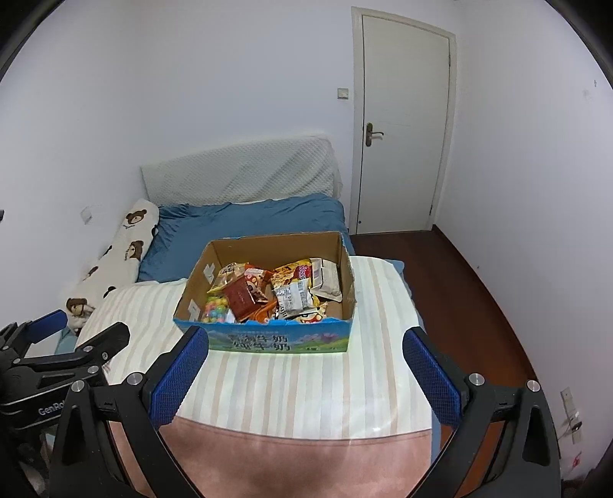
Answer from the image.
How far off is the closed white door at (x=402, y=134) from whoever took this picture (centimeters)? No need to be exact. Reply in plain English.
Along the camera's viewing axis, the closed white door at (x=402, y=134) is 161 centimeters out.
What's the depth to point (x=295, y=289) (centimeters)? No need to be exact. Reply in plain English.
Measured from the camera, point (x=295, y=289) is 51 centimeters away.
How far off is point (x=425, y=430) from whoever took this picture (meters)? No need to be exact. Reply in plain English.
Point (x=425, y=430) has a depth from the camera of 0.33 meters.
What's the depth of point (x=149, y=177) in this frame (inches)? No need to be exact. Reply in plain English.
Point (x=149, y=177) lies at roughly 60 inches from the camera.
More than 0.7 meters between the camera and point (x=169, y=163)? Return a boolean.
true
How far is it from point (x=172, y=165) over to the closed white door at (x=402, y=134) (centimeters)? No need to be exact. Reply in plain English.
Between point (x=172, y=165) and the closed white door at (x=402, y=134), the distance is 184 centimeters.
